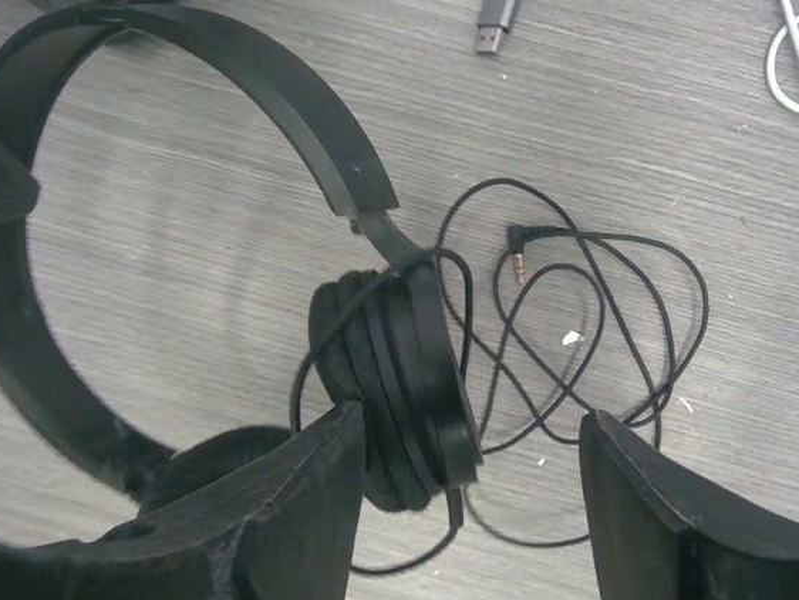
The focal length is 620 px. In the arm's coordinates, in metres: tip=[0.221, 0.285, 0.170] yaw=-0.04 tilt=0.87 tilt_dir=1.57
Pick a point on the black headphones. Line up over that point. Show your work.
Black headphones: pixel (380, 356)
Where the gripper would land: (473, 420)
Offset right in the image ~ -0.023 m
Offset up in the image ~ 0.016 m
Image right, in the arm's axes = (cos(yaw), sin(yaw)) = (cos(-0.04), sin(-0.04)) = (0.999, -0.040)
Image up, in the arm's axes = (-sin(yaw), cos(yaw)) = (0.040, 0.999)
Move = offset right * image right + offset up * image up = -0.023 * (0.999, -0.040) + 0.016 * (0.040, 0.999) = (-0.022, 0.017) m
Goal = tip + move = (0.221, 0.285) + (-0.022, 0.017) = (0.199, 0.302) m
Length of the move = sqrt((-0.022)**2 + 0.017**2) = 0.028 m
Lined up already (within 0.02 m)? 0.028 >= 0.02, so no
